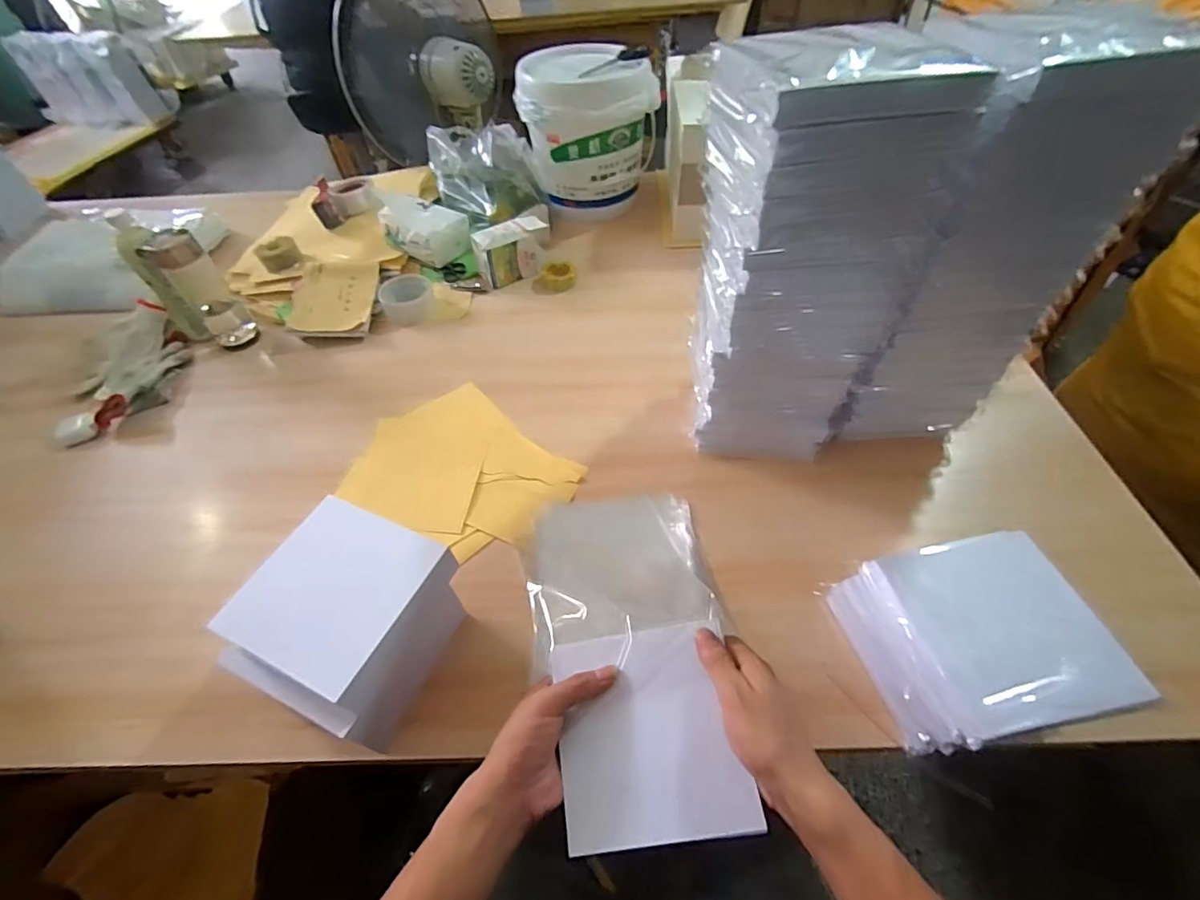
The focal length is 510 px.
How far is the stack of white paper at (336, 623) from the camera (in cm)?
50.5
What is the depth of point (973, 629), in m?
0.416
